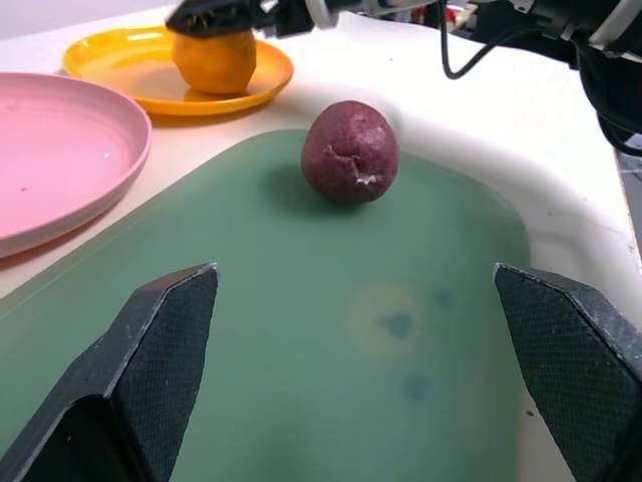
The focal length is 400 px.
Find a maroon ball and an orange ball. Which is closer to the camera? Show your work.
Maroon ball: pixel (350, 151), depth ≈ 21.8 cm
Orange ball: pixel (215, 60), depth ≈ 31.9 cm
Depths: 21.8 < 31.9
Closer to the camera: maroon ball
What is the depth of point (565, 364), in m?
0.074
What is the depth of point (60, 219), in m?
0.195
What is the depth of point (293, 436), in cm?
14.1
